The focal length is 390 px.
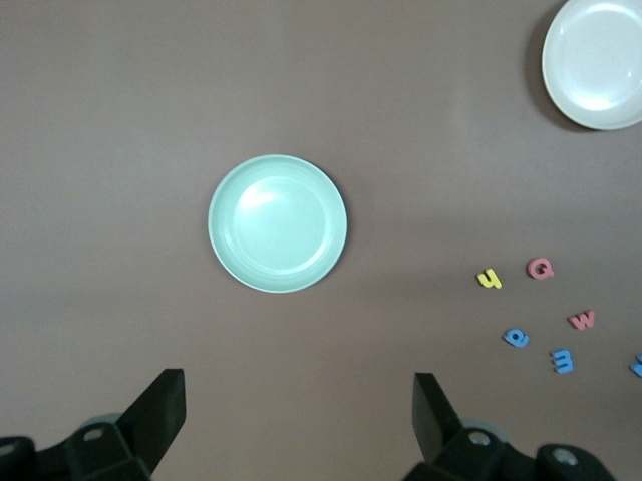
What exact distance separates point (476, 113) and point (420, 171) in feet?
0.384

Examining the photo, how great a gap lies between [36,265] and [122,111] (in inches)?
10.60

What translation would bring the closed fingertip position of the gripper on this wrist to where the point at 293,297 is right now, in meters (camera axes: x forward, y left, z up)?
(0.435, 0.037, -0.018)

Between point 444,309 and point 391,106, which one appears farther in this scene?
point 444,309

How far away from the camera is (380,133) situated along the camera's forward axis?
0.570 metres

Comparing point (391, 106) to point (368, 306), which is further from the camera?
point (368, 306)

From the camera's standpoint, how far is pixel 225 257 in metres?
0.570

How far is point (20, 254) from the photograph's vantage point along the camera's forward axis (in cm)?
58.5

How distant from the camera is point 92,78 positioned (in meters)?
0.556

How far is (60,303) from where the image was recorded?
596mm

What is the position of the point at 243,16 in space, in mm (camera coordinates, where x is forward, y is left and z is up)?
(549, 115, 325)

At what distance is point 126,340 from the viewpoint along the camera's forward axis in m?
0.604

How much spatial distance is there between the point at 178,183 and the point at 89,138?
143 mm

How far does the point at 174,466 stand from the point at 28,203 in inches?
18.54

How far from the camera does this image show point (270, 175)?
56.7 centimetres

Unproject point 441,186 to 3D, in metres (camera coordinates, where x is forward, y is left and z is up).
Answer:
(0.581, -0.176, 0.087)

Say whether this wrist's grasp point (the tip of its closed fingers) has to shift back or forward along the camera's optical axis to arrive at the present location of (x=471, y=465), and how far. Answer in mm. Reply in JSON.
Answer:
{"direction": "back", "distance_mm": 72}

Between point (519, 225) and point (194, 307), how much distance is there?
1.686ft

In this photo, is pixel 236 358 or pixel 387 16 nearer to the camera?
pixel 387 16

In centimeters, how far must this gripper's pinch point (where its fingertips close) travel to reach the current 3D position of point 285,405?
49.9

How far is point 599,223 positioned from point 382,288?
348 millimetres

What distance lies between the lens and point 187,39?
55.1 cm

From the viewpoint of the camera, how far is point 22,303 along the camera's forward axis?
595 mm

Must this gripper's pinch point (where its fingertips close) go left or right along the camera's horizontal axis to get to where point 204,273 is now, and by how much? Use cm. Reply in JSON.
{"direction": "left", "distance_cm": 17.3}

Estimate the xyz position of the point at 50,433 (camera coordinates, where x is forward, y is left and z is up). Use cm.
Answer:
(62.1, 44.0, -30.4)
